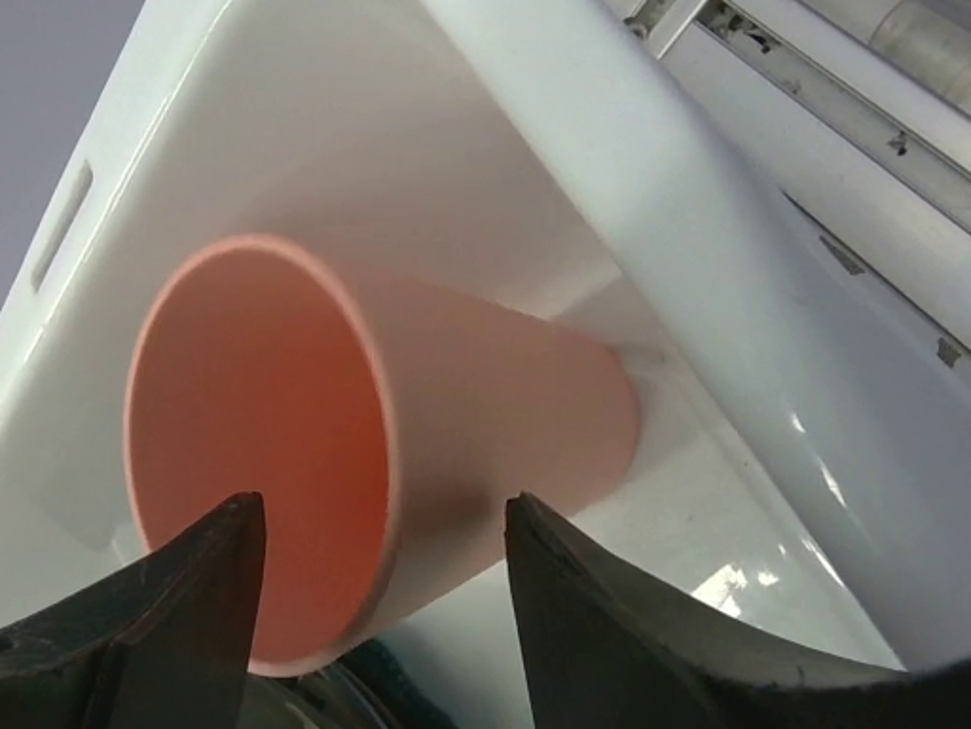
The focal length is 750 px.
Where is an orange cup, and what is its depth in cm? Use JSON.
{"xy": [253, 382], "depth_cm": 18.4}
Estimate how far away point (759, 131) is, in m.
0.224
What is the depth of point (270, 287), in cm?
16.5
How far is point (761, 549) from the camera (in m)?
0.206
